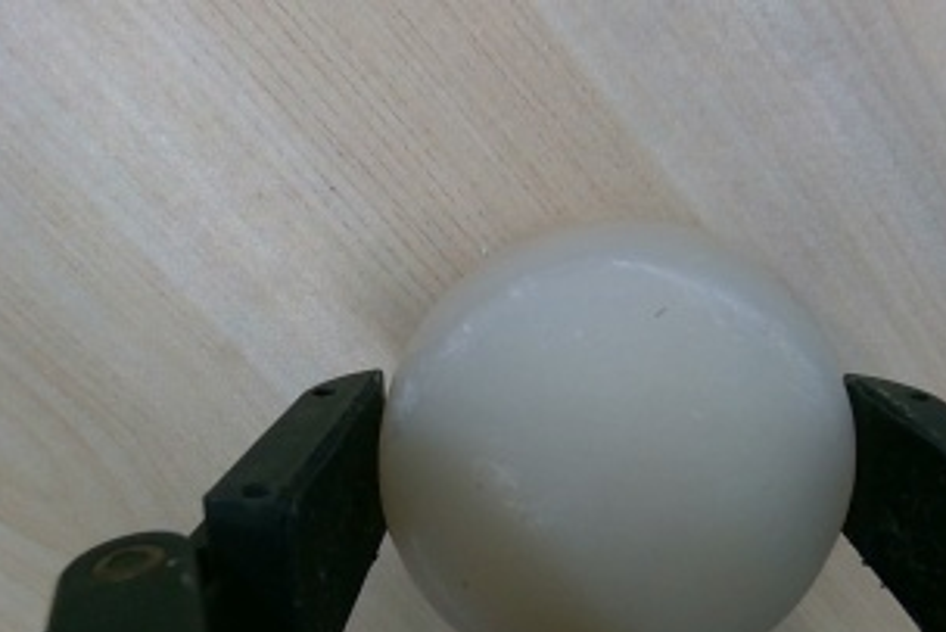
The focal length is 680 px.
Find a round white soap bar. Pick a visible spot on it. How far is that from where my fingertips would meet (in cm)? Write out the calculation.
Where the fingertips would meet: at (603, 412), depth: about 11.2 cm
Round white soap bar: at (617, 431), depth: about 7.7 cm
Ahead = object depth - fingertip depth = 7.7 - 11.2 = -3.5 cm
Right of the fingertips: about -0.1 cm
Down from the fingertips: about 0.0 cm
Straight-line distance = sqrt(ahead^2 + right^2 + down^2) = sqrt((-3.5)^2 + (-0.1)^2 + 0.0^2) = 3.5 cm
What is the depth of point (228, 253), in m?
0.122
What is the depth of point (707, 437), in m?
0.078
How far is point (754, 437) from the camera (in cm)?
7.8
